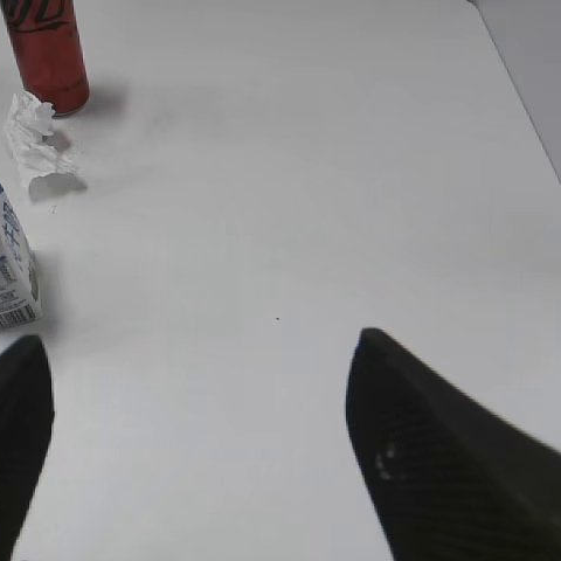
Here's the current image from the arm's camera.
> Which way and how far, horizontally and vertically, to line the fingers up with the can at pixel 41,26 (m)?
I'd say 0.118 metres left and 0.053 metres up.
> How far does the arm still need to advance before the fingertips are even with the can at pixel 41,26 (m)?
That'd be 0.383 metres.
